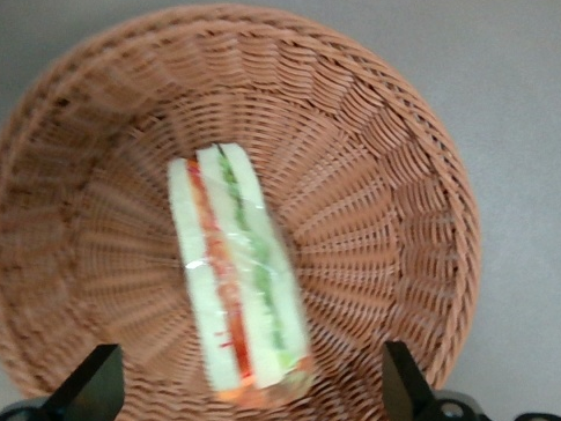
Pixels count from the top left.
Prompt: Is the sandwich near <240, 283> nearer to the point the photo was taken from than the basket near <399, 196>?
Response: Yes.

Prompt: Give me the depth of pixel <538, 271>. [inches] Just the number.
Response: 12.0

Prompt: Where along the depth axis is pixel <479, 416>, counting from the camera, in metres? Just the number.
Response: 0.104

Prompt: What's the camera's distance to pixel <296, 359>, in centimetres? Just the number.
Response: 19.6

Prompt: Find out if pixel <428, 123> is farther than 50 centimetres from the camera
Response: No.

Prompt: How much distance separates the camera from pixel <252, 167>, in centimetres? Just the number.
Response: 29.1

